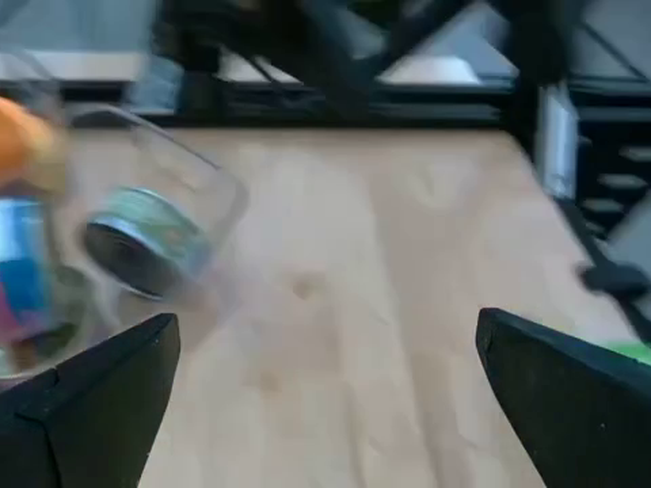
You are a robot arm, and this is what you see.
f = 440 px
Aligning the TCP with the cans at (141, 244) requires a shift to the left.
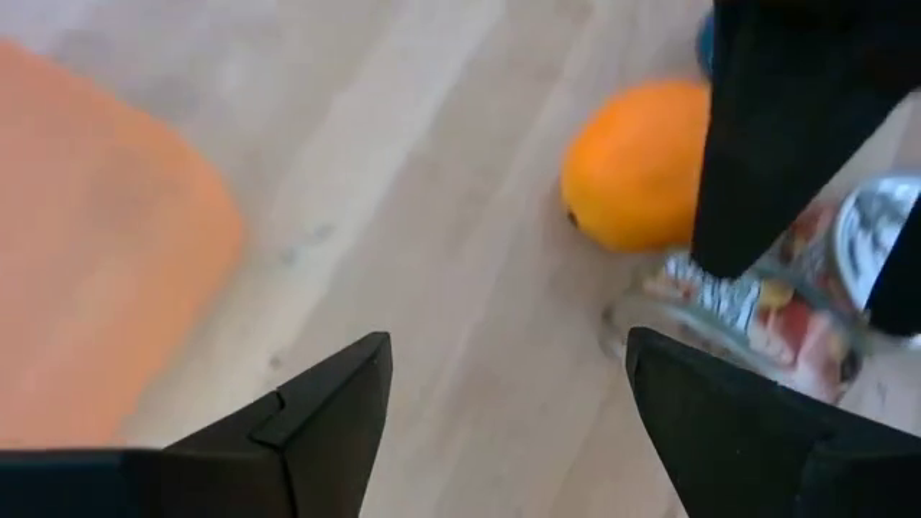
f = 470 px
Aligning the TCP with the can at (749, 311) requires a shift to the right.
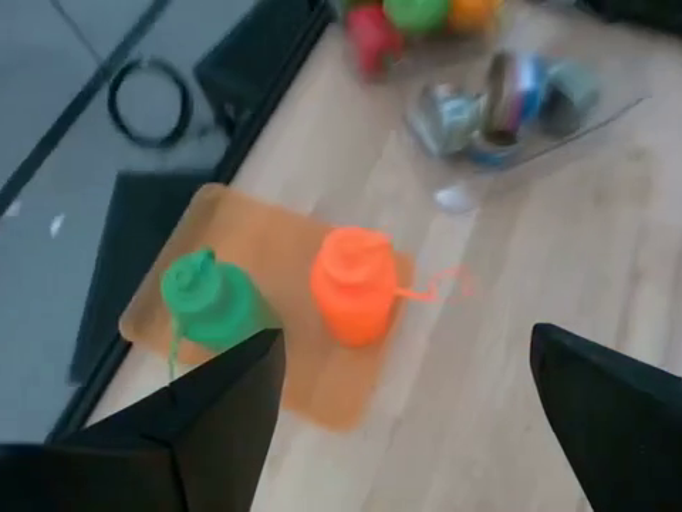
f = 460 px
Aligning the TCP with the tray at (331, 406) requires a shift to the left.
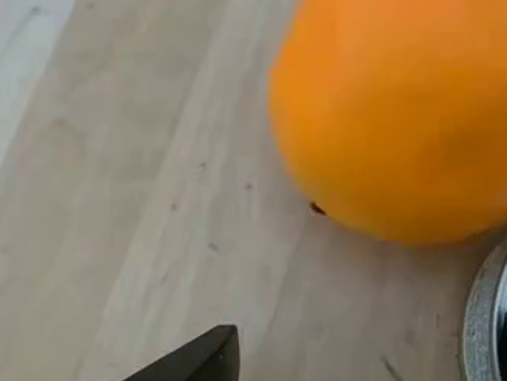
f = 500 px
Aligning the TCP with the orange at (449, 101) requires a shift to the right.
